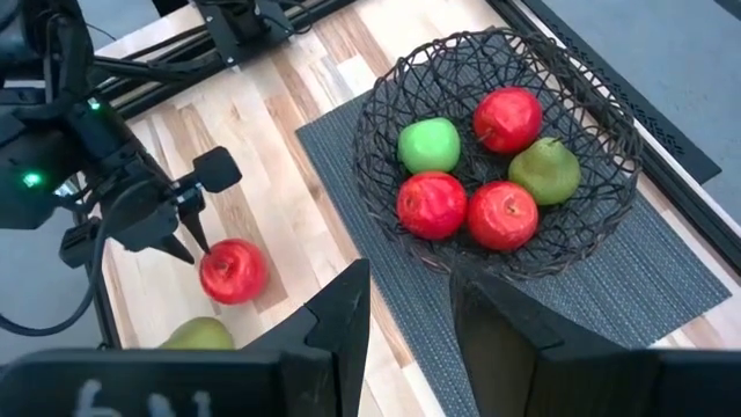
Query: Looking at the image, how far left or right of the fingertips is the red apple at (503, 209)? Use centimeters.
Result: In the left-right direction, the red apple at (503, 209) is displaced from the claw by 13.2 centimetres to the right.
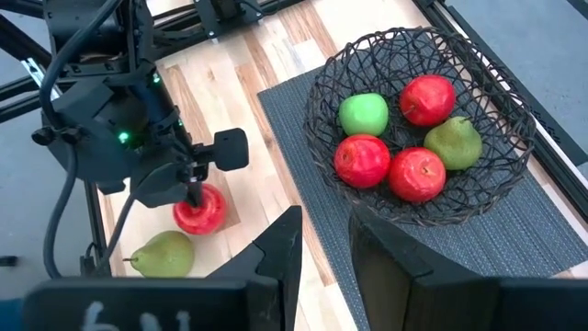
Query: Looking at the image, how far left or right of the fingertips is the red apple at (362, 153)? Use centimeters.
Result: In the left-right direction, the red apple at (362, 153) is displaced from the claw by 8.2 centimetres to the right.
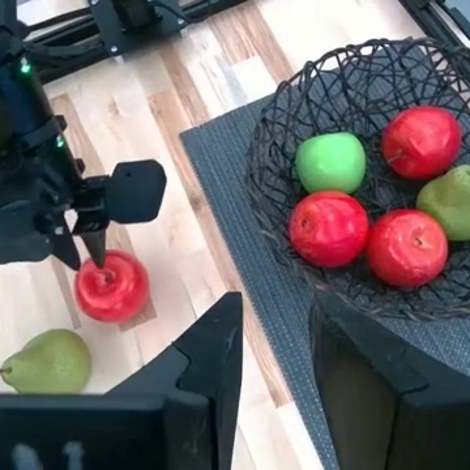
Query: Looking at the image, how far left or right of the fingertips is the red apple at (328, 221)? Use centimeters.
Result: In the left-right direction, the red apple at (328, 221) is displaced from the claw by 8.1 centimetres to the right.
